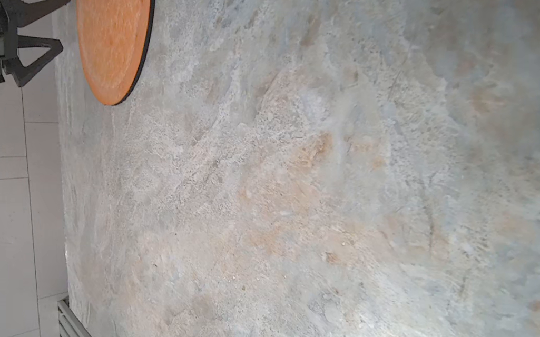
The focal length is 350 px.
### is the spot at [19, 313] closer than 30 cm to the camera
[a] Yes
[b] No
[b] No

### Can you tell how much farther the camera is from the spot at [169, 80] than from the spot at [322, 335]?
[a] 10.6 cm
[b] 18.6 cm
[a] 10.6 cm

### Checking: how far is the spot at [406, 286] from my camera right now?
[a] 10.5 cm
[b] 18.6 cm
[b] 18.6 cm

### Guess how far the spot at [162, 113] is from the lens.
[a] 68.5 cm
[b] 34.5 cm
[b] 34.5 cm

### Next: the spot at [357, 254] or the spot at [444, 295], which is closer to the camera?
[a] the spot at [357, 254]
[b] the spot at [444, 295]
[b] the spot at [444, 295]

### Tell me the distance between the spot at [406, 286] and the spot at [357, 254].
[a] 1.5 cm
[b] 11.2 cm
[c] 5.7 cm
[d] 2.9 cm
[d] 2.9 cm

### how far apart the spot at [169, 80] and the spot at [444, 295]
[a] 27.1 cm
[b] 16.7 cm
[a] 27.1 cm

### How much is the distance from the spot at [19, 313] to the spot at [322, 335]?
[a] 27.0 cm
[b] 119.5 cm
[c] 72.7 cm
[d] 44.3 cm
[c] 72.7 cm

